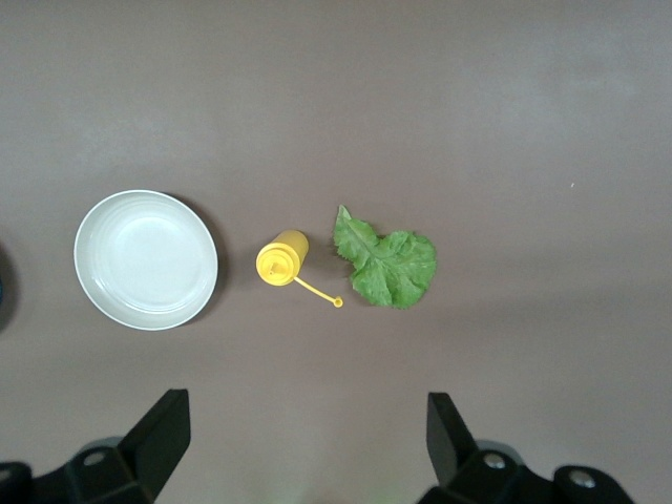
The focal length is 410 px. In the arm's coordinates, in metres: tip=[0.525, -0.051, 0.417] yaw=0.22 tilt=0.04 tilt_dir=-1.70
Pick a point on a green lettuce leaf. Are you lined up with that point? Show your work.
Green lettuce leaf: pixel (389, 266)
Spot straight below the gripper: (332, 249)
Error right in the picture ≈ 0.078 m
Error up in the picture ≈ -0.022 m
Picture right, in the arm's axes = (cos(yaw), sin(yaw)) = (cos(0.22), sin(0.22)) = (0.976, 0.218)
Picture up, in the arm's axes = (-sin(yaw), cos(yaw)) = (-0.218, 0.976)
Move = error right * picture right + error up * picture up = 0.078 * (0.976, 0.218) + (-0.022) * (-0.218, 0.976) = (0.081, -0.004) m
Target = tip + move = (0.525, -0.051) + (0.081, -0.004) = (0.606, -0.055) m
Distance to move = sqrt(0.081^2 + (-0.004)^2) = 0.081 m
Lined up (within 0.02 m)? 0.081 >= 0.02, so no
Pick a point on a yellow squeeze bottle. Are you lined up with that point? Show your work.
Yellow squeeze bottle: pixel (281, 259)
Spot straight below the gripper: (332, 249)
Error right in the picture ≈ -0.049 m
Error up in the picture ≈ 0.013 m (as if seen from straight overhead; perspective puts the point's pixel below the landing spot)
Picture right, in the arm's axes = (cos(yaw), sin(yaw)) = (cos(0.22), sin(0.22)) = (0.976, 0.218)
Picture up, in the arm's axes = (-sin(yaw), cos(yaw)) = (-0.218, 0.976)
Move = error right * picture right + error up * picture up = -0.049 * (0.976, 0.218) + 0.013 * (-0.218, 0.976) = (-0.051, 0.002) m
Target = tip + move = (0.525, -0.051) + (-0.051, 0.002) = (0.474, -0.049) m
Distance to move = sqrt((-0.051)^2 + 0.002^2) = 0.051 m
Lined up (within 0.02 m)? 0.051 >= 0.02, so no
